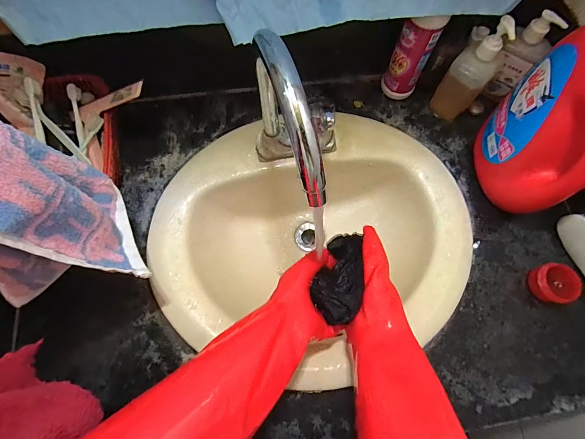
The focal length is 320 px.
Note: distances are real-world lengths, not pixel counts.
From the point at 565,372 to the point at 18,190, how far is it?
674 mm

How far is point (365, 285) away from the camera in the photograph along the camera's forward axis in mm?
401

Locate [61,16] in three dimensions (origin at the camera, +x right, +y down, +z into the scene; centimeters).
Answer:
(-27.1, -23.9, 38.5)

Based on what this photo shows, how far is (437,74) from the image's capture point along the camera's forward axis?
0.540 meters

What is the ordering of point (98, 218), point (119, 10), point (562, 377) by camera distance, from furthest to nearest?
point (562, 377) → point (119, 10) → point (98, 218)

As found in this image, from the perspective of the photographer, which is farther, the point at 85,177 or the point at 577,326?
the point at 577,326

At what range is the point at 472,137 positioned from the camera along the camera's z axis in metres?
0.578

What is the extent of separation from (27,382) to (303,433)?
1.031 feet

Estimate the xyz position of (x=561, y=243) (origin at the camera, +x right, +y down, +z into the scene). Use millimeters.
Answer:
(436, 39, 509)

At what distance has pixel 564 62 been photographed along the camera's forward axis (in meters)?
0.375

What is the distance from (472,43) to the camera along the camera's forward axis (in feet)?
1.686

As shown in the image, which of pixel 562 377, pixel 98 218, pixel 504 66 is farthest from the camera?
pixel 504 66

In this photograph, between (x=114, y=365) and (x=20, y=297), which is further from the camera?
(x=114, y=365)

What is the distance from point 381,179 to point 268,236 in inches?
9.36

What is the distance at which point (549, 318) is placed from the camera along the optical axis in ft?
1.573

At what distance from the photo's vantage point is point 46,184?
0.260 meters

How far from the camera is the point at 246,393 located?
30.5 centimetres

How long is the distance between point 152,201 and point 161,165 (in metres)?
0.066

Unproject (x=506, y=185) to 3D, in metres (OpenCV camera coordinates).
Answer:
(0.324, -0.052, 0.475)

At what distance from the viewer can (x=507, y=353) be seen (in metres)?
0.462

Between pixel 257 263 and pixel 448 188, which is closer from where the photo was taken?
pixel 448 188

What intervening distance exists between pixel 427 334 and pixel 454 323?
0.048 metres

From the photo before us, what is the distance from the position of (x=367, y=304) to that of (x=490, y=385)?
0.770ft
